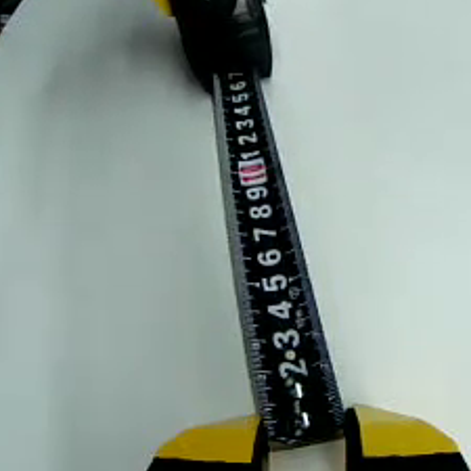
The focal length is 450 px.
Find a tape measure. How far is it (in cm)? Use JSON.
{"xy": [292, 373], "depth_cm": 12.0}
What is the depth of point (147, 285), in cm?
16.8
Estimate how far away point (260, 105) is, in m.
0.198
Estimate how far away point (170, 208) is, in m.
0.189
